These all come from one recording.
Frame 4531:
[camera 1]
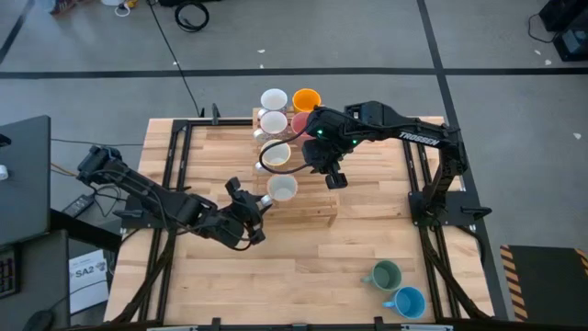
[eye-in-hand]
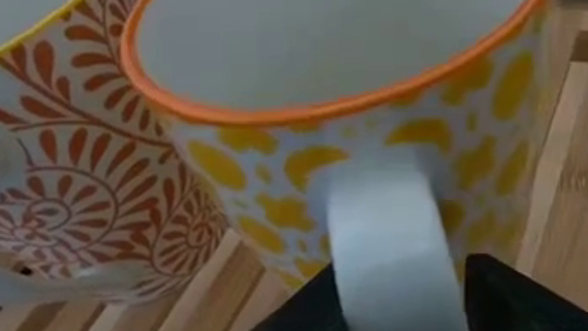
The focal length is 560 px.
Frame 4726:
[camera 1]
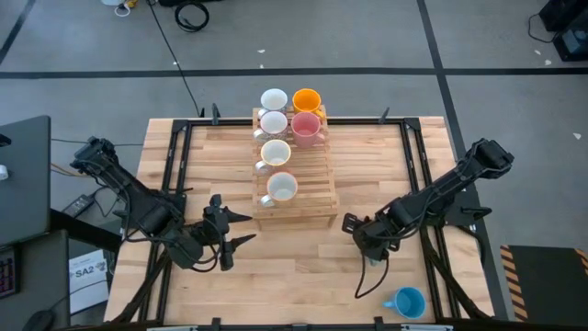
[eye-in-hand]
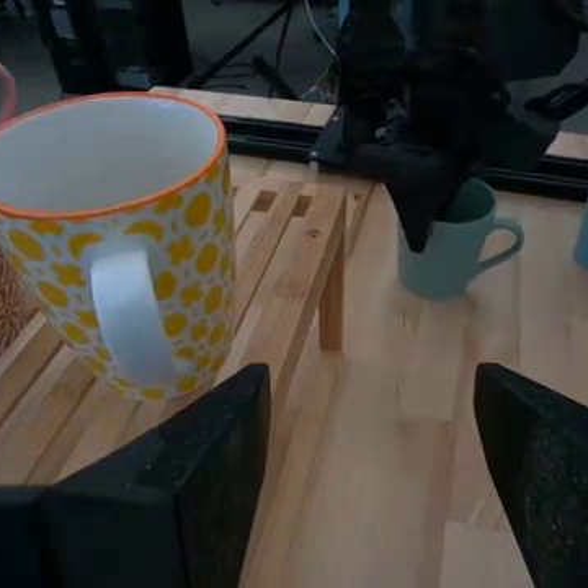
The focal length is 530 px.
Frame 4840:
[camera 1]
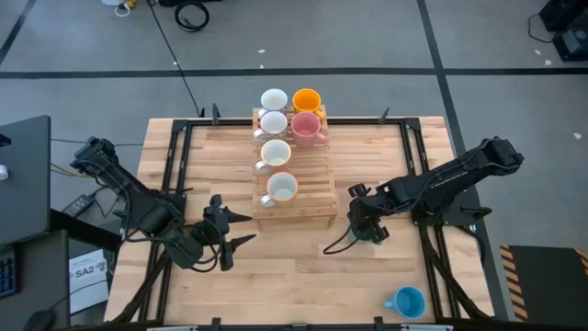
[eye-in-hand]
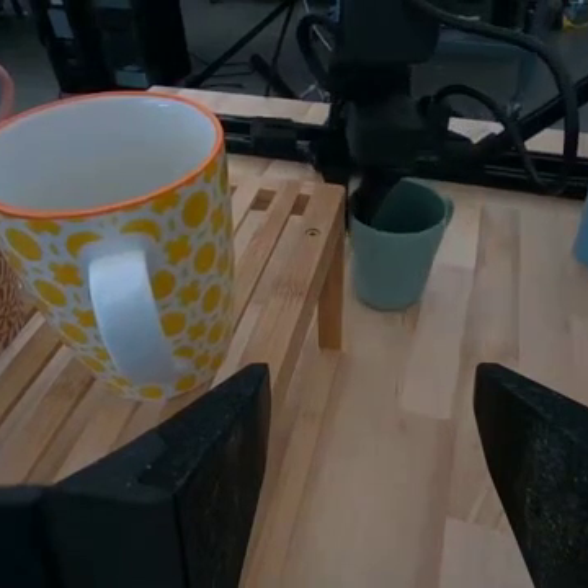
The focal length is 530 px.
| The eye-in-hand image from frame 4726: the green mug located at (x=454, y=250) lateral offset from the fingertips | 98mm to the right |
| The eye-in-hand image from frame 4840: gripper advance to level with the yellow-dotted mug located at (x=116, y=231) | 58mm |
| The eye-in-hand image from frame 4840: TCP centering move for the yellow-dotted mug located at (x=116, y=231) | 75mm to the left, then 20mm up |
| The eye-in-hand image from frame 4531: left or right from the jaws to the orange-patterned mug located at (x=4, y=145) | Left |
